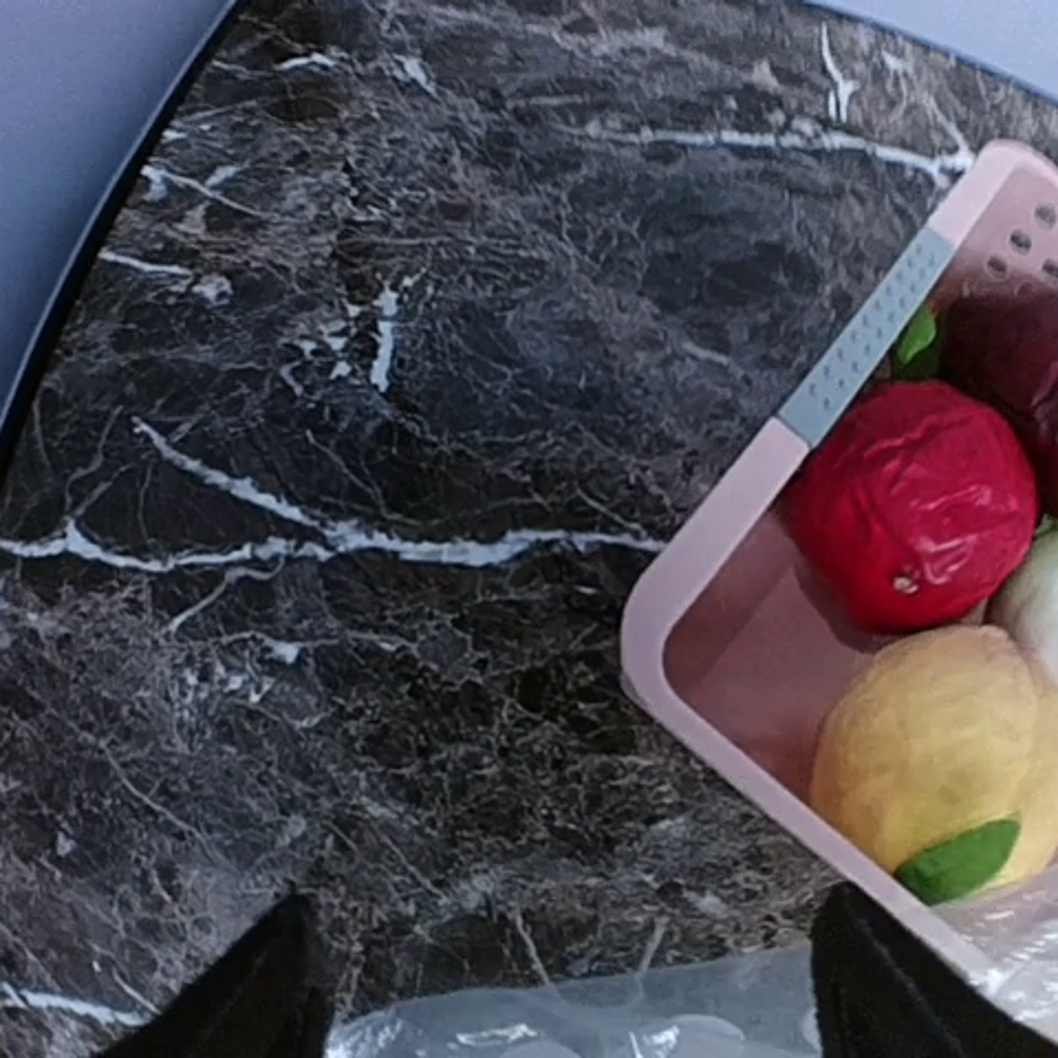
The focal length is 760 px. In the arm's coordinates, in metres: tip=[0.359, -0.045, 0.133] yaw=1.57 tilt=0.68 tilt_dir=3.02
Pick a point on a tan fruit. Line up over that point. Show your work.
Tan fruit: at (944, 748)
Going straight down, the gripper lands at: (529, 824)
Gap right in the image ≈ 0.092 m
Gap up in the image ≈ 0.018 m
Image right, in the arm's axes = (cos(yaw), sin(yaw)) = (cos(1.57), sin(1.57)) = (0.001, 1.000)
Image up, in the arm's axes = (-sin(yaw), cos(yaw)) = (-1.000, 0.001)
Move = gap right * image right + gap up * image up = 0.092 * (0.001, 1.000) + 0.018 * (-1.000, 0.001) = (-0.018, 0.092) m
Target = tip + move = (0.359, -0.045) + (-0.018, 0.092) = (0.341, 0.047) m
Length of the move = sqrt((-0.018)^2 + 0.092^2) = 0.094 m
Lined up before the move (within 0.02 m)? 0.094 >= 0.02, so no
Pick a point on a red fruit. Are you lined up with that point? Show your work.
Red fruit: at (907, 503)
Going straight down, the gripper lands at: (529, 824)
Gap right in the image ≈ 0.091 m
Gap up in the image ≈ 0.077 m
Image right, in the arm's axes = (cos(yaw), sin(yaw)) = (cos(1.57), sin(1.57)) = (0.001, 1.000)
Image up, in the arm's axes = (-sin(yaw), cos(yaw)) = (-1.000, 0.001)
Move = gap right * image right + gap up * image up = 0.091 * (0.001, 1.000) + 0.077 * (-1.000, 0.001) = (-0.077, 0.091) m
Target = tip + move = (0.359, -0.045) + (-0.077, 0.091) = (0.282, 0.046) m
Length of the move = sqrt((-0.077)^2 + 0.091^2) = 0.119 m
Lined up (within 0.02 m)? 0.119 >= 0.02, so no
